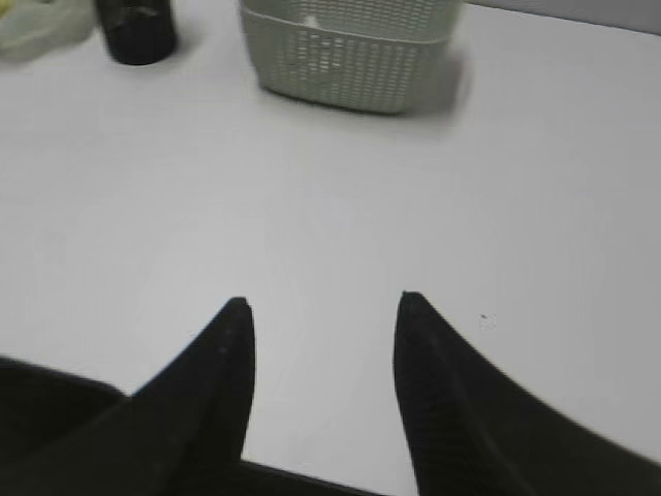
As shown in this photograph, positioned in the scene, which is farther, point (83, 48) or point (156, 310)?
point (83, 48)

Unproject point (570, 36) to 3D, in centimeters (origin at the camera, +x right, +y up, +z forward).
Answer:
(27.8, 22.5, 59.5)

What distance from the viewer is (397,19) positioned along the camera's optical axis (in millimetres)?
543

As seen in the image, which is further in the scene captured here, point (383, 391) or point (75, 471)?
point (383, 391)

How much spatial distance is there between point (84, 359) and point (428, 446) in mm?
310

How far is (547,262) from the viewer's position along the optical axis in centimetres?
40.0

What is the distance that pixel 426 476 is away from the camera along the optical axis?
95 mm

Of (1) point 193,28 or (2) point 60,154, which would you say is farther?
(1) point 193,28

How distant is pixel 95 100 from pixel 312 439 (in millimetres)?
381

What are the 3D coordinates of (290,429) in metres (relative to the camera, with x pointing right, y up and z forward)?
(-0.026, -0.125, 0.317)

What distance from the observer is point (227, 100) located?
504mm

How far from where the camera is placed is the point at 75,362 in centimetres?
33.8

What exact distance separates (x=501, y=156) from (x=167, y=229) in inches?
11.95

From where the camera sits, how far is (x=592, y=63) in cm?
56.6

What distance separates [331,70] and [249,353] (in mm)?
386

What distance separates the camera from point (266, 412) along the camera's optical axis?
322 millimetres

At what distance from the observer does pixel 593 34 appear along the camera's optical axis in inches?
23.63

